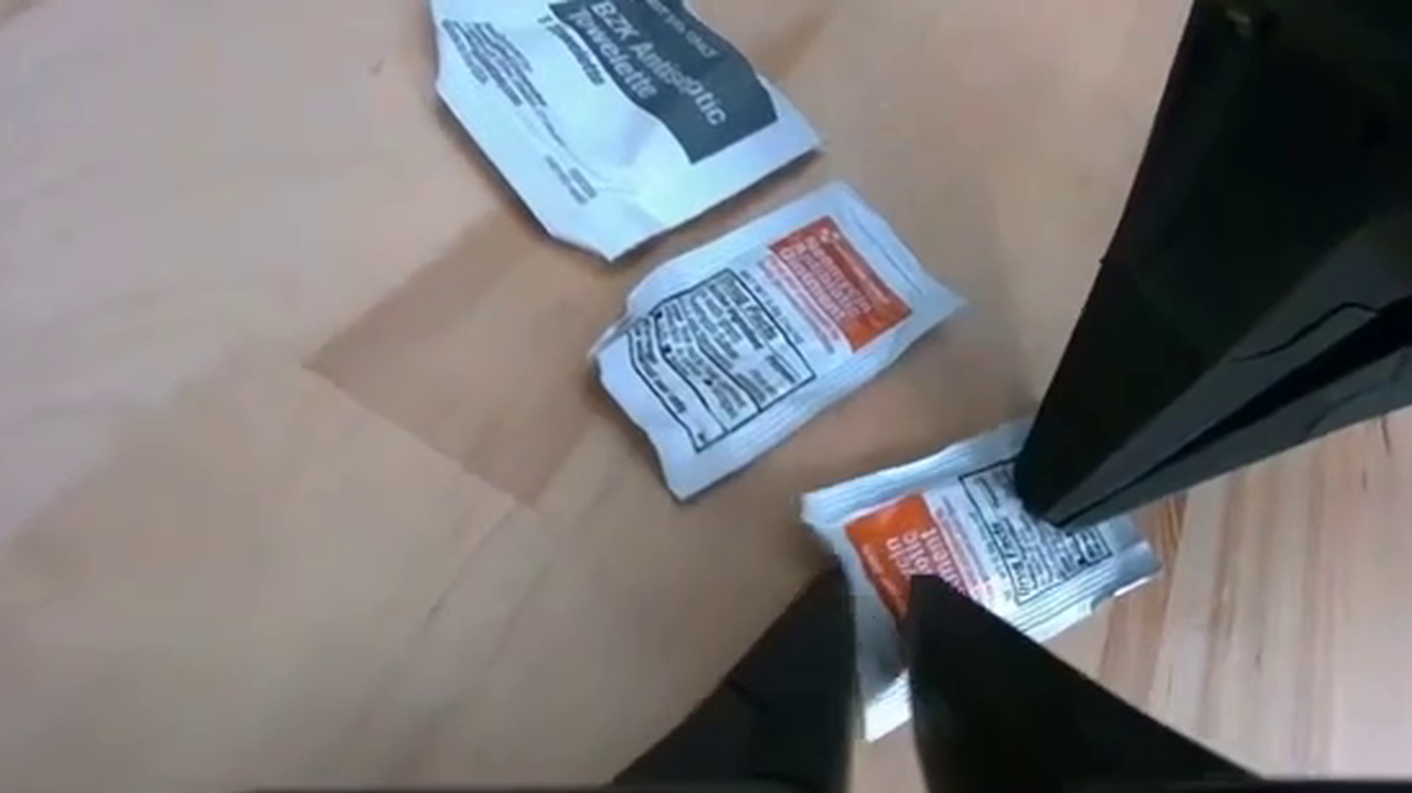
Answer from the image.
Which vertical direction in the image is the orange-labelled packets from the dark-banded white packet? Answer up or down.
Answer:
Down.
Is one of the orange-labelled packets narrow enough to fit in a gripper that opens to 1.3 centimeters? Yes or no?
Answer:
No.
